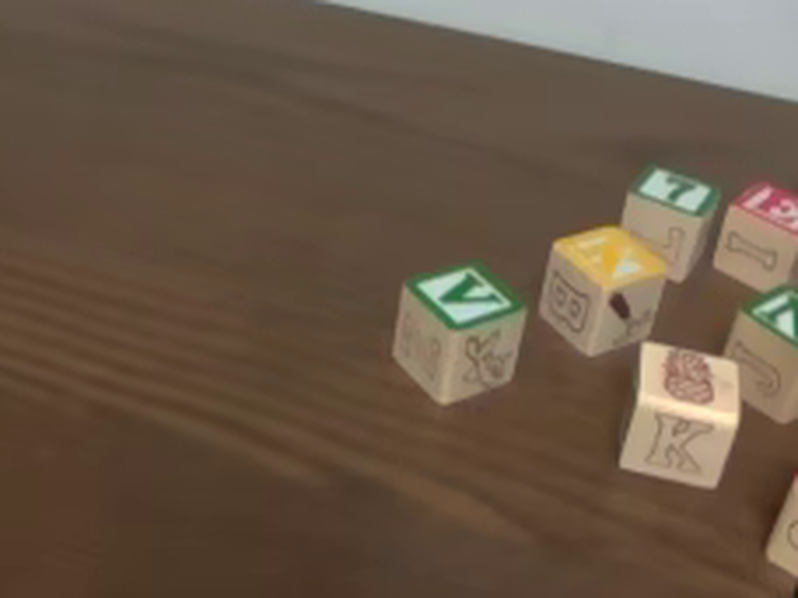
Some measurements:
- 0.05 m of clearance, enough for the cube at (677, 442)?
A: Yes B: No
- A
- At what distance from the camera does the cube at (677, 442) appear?
A: 0.63 m B: 0.34 m C: 0.18 m D: 0.10 m
- B
